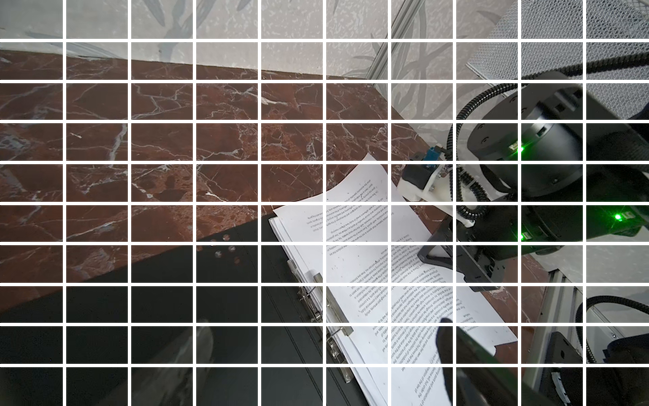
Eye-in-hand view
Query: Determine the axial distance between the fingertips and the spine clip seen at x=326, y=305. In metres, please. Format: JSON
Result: {"answer_m": 0.119}
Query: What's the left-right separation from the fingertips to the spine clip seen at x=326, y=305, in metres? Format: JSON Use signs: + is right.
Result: {"right_m": 0.005}
